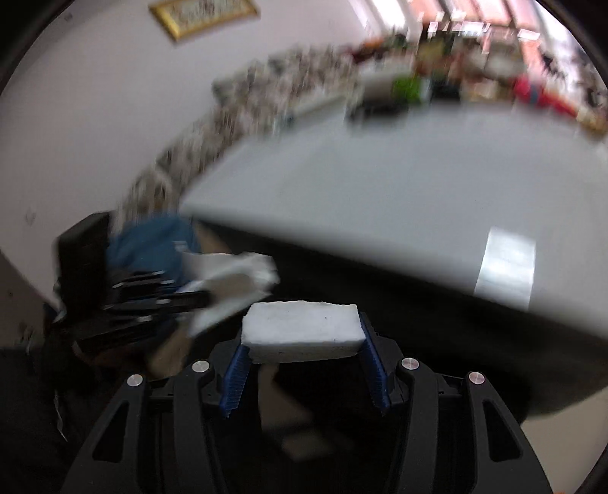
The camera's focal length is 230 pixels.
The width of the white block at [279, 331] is 29 mm.
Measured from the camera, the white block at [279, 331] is 98 mm away.
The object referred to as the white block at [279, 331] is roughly 54 mm long.
